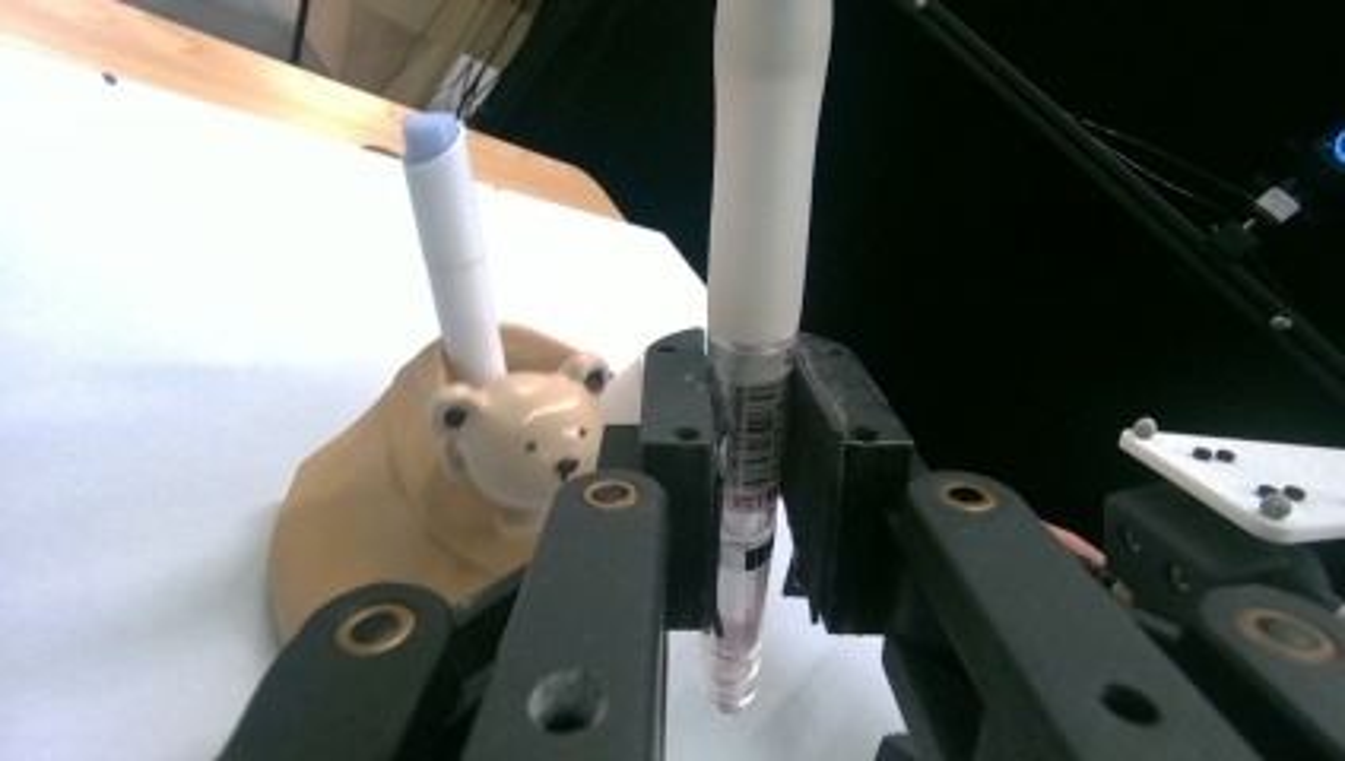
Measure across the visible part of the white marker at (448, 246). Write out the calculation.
Physical size ≈ 1.2 cm
Endpoints: (424, 251), (484, 241)
Size in the image = √((484 - 424)² + (251 - 241)²) = 61 px
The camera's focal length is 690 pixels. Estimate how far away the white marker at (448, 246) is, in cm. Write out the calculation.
Distance = focal length · physical size / size in the image = 690 · 1.2 / 61 = 13.6 cm
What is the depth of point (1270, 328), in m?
0.90
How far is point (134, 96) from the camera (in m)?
0.26
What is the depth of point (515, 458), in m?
0.12
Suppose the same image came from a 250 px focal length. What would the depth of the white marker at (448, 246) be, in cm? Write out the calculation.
Distance = focal length · physical size / size in the image = 250 · 1.2 / 61 = 4.9 cm
